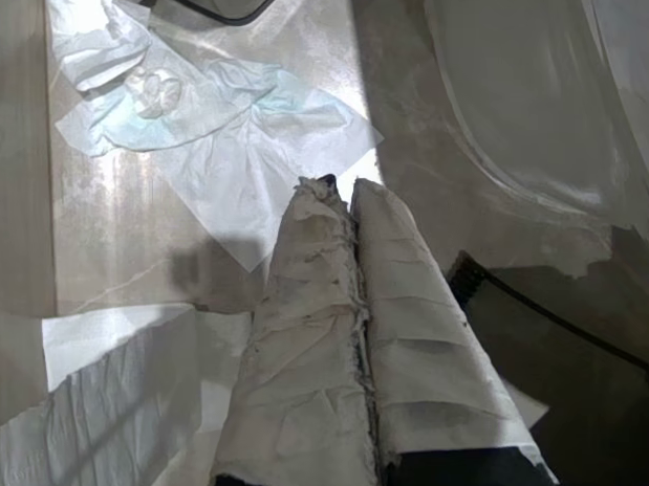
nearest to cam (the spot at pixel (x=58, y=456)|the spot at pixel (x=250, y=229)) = the spot at pixel (x=58, y=456)
